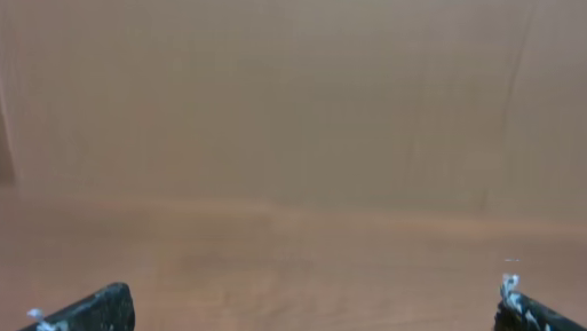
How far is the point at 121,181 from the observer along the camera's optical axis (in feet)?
2.160

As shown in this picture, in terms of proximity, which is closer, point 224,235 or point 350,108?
point 224,235

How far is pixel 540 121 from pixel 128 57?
667 millimetres

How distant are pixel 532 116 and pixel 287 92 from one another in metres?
0.403

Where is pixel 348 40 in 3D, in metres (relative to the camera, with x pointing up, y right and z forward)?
(0.190, 0.084, 0.565)

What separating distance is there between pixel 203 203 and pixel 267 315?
0.947ft

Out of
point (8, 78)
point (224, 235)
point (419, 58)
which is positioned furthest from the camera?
point (8, 78)

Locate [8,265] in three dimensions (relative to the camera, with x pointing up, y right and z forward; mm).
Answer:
(-117, -332, 452)

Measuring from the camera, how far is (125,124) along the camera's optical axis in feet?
2.053

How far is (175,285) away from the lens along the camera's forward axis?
1.390ft

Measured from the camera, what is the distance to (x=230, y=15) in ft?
1.852

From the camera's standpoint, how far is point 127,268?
45.2cm

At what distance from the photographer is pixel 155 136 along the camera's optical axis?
63.0cm

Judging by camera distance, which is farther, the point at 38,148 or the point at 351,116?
the point at 38,148

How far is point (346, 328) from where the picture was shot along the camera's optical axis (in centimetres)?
36.6

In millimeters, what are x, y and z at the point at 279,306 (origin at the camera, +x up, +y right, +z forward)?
(-150, -14, 394)

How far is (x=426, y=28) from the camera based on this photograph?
55.2 cm

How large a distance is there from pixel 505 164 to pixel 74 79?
2.348 ft

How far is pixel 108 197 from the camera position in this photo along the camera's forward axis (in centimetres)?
63.3

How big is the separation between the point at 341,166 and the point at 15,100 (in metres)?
0.535

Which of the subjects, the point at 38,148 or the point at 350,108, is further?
the point at 38,148

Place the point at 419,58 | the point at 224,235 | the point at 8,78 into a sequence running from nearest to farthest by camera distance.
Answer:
the point at 224,235 < the point at 419,58 < the point at 8,78

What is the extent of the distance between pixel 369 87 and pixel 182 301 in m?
0.403
